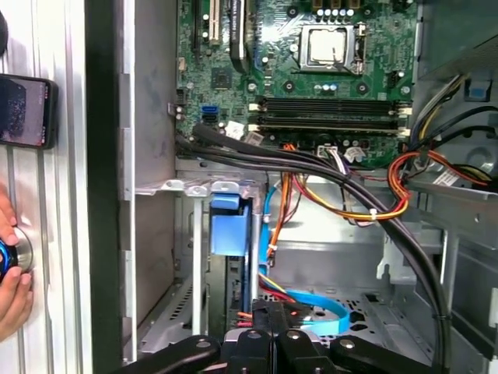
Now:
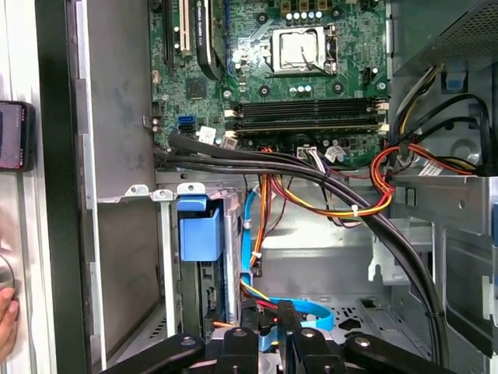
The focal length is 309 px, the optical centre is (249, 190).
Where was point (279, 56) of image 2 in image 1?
[307, 52]
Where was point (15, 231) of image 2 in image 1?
[35, 205]
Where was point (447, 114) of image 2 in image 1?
[467, 122]
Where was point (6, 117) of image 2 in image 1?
[30, 94]
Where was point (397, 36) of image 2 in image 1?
[426, 39]
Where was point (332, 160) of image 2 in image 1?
[351, 160]
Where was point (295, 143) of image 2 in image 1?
[316, 141]
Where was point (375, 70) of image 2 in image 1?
[401, 74]
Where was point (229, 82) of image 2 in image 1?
[255, 75]
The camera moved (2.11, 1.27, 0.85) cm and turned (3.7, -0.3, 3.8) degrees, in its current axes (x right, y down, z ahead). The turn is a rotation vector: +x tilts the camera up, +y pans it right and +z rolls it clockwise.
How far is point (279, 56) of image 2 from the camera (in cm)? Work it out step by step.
Match in image 1: (307, 52)
Lens distortion: small
With the camera's turn undone = (307, 52) rotated by (-3.7, 0.3, -3.8) degrees = (299, 72)
Shift in x = 299 − 279 = 20 px
Pixels from centre = 299 − 249 = 50 px
Depth = (focal length × move right − pixels from centre × move ahead) ÷ shift = (309 × 2.11 − 50 × 0.85) ÷ 20 = (651.99 − 42.5) ÷ 20 = 609.49 ÷ 20 = 30.5 cm
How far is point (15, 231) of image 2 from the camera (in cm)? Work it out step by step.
Match in image 1: (35, 205)
Lens distortion: small
With the camera's turn undone = (35, 205) rotated by (-3.7, 0.3, -3.8) degrees = (38, 239)
Shift in x = 38 − 15 = 23 px
Pixels from centre = 38 − 249 = -211 px
Depth = (focal length × move right − pixels from centre × move ahead) ÷ shift = (309 × 2.11 − (-211) × 0.85) ÷ 23 = (651.99 − (-179.35)) ÷ 23 = 831.34 ÷ 23 = 36.1 cm
